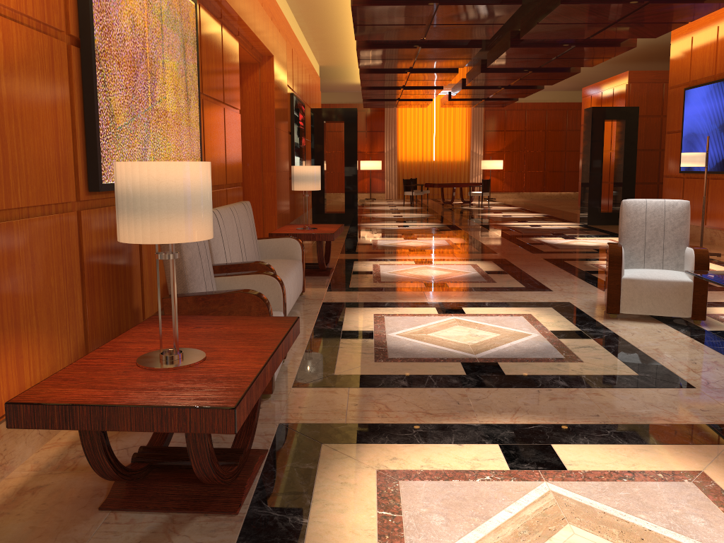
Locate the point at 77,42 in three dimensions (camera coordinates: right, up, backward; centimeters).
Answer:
(-142, 102, -313)

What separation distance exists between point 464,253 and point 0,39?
7354 millimetres

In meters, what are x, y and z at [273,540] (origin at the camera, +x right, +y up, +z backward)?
(-0.30, -0.99, -2.11)

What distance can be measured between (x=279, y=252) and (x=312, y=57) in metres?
11.0

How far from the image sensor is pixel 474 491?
7.98 ft

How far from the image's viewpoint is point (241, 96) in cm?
843

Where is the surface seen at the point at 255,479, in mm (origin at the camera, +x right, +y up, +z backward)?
(-430, -940, -2531)

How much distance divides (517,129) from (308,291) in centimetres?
2004

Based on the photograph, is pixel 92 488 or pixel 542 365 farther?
pixel 542 365

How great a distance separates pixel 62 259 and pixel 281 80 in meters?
6.59

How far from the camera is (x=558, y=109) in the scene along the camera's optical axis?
24474 millimetres

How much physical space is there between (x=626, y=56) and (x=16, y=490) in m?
17.8

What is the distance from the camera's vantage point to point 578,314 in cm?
531

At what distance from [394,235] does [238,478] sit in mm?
9349

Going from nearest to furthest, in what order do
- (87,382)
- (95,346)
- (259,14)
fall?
(87,382)
(95,346)
(259,14)

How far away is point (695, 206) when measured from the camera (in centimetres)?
1056

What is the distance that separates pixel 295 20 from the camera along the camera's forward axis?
12.4m

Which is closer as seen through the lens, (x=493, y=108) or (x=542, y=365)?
(x=542, y=365)

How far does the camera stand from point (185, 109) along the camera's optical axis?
4.70 meters

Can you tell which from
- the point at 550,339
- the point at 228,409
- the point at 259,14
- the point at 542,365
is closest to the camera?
the point at 228,409

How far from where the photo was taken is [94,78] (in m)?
3.14

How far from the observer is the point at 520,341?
14.8 ft

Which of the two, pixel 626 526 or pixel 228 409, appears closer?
pixel 228 409
